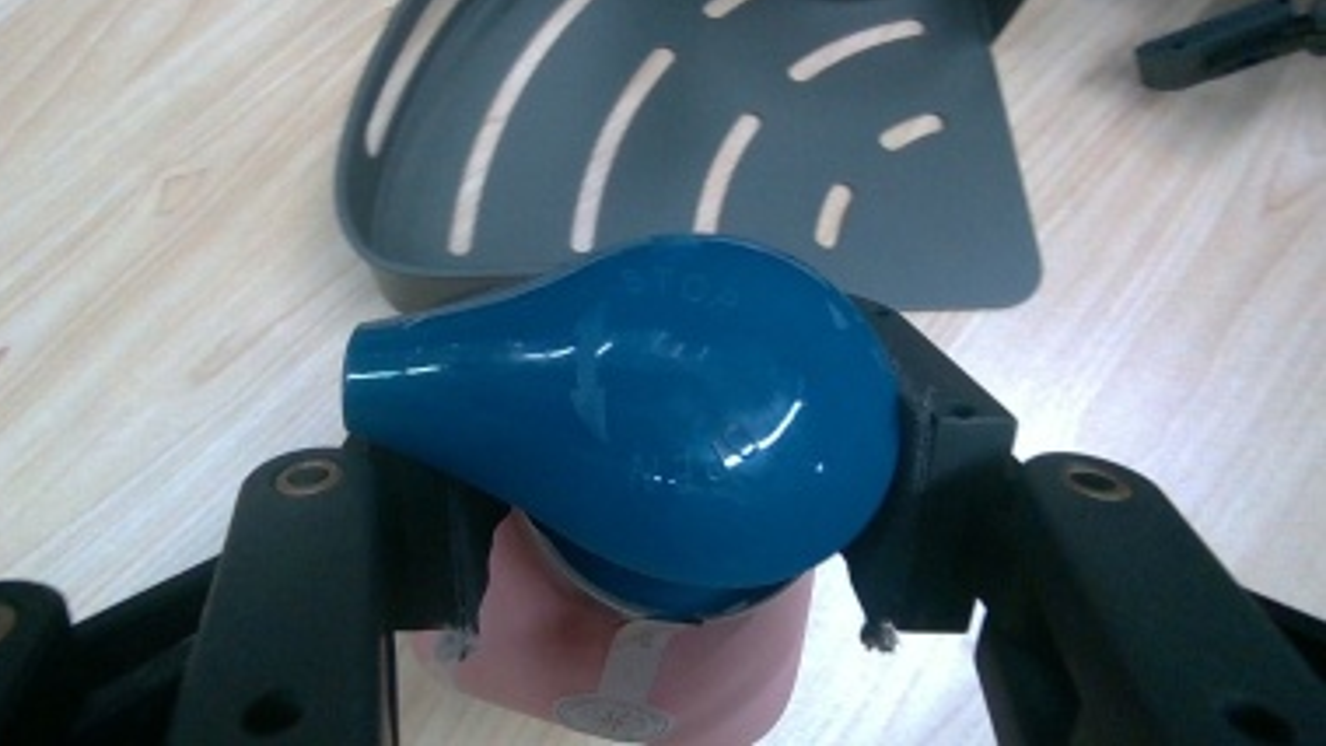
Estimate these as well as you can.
Is the width of the glossy blue teardrop-shaped cap at <652, 394> above 0.02 meters?
Answer: Yes.
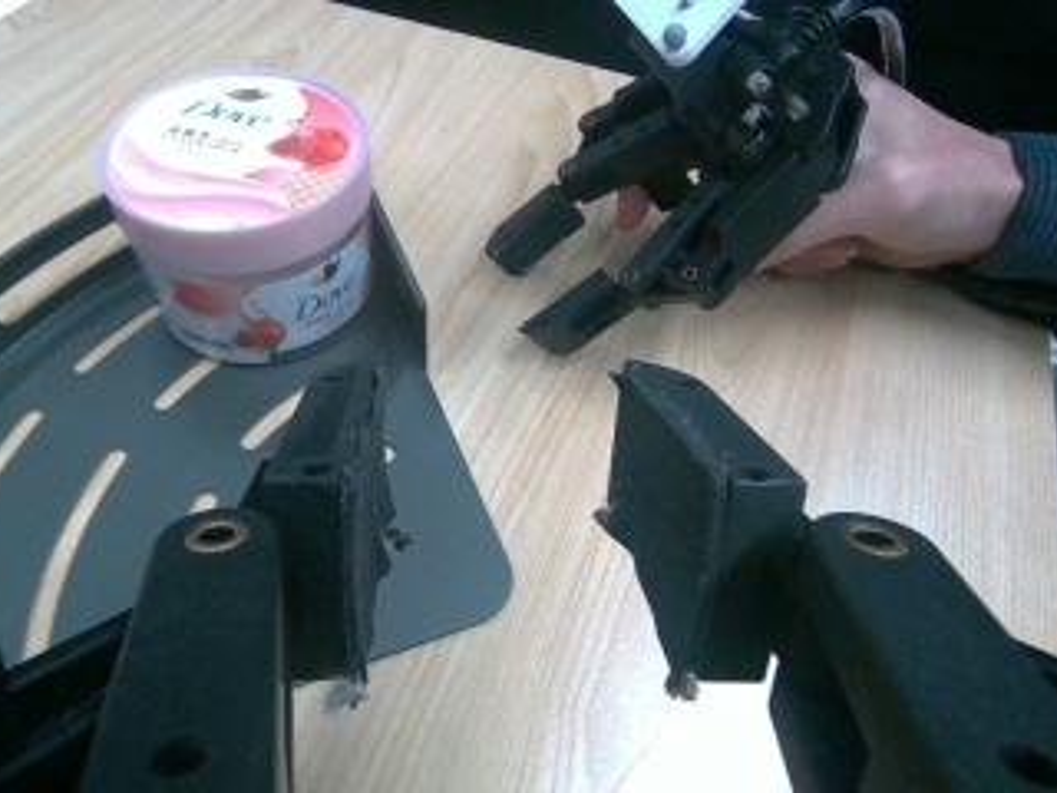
Is the width of the pink Dove tub at <232, 153> above 0.1 meters?
Answer: No.
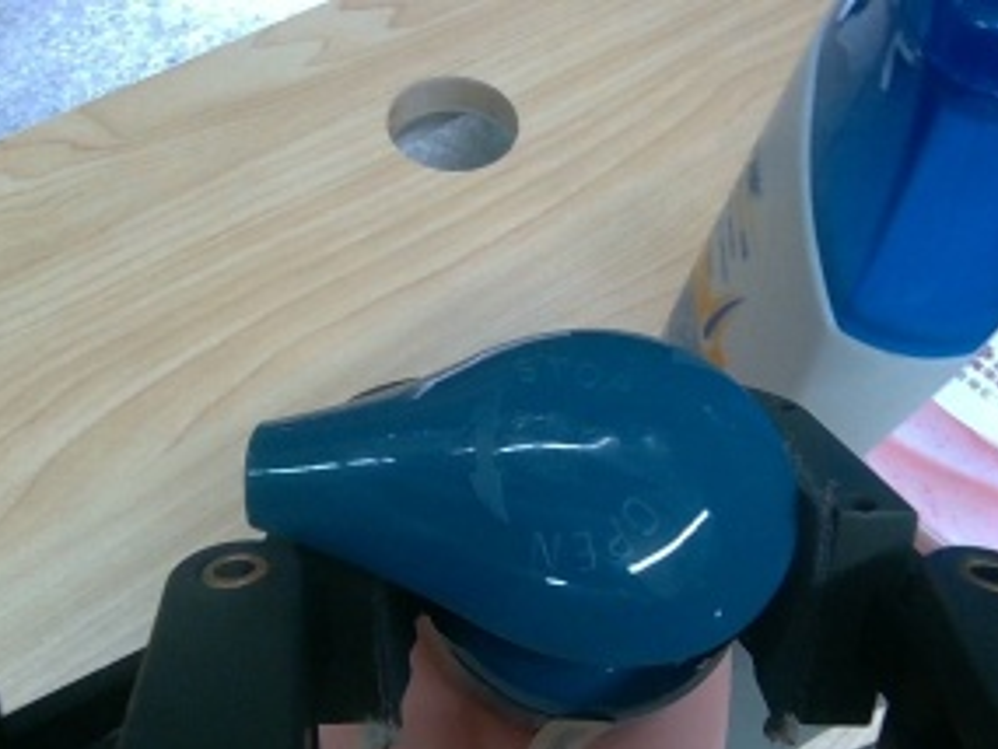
Is the width of the glossy blue teardrop cap at <555, 484> above 0.1 meters?
Answer: No.
